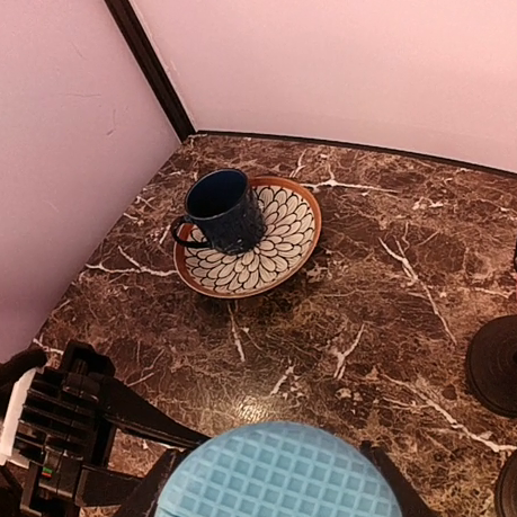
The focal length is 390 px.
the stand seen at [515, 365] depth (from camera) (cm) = 32.5
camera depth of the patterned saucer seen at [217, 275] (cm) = 50.9
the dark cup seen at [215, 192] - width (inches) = 3.8
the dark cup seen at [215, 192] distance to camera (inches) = 20.1
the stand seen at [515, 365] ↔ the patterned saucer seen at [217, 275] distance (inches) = 14.8
